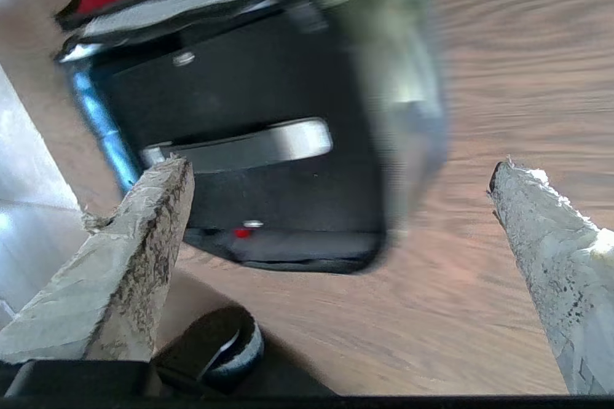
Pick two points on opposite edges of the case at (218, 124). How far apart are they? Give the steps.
Physical size ≈ 35.0 cm
Edge pixels: (89, 124), (447, 124)
Size in pixels = 447 - 89 = 358 px
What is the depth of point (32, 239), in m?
1.04
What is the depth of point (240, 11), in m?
0.26
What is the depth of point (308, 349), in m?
0.67
